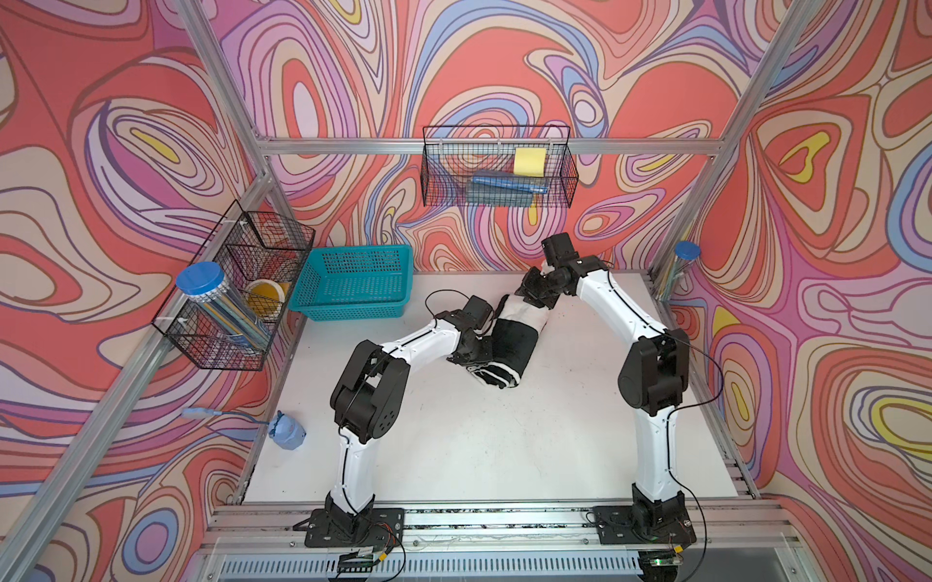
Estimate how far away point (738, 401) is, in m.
0.891
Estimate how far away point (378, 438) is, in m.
0.548
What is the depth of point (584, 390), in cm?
96.2
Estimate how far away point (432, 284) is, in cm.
123.6
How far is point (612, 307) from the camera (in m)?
0.625
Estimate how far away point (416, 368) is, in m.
0.586
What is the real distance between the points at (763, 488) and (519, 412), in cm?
57.8
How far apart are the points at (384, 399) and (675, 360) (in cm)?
46.0
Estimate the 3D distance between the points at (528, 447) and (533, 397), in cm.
13.2
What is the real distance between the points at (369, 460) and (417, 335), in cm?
22.4
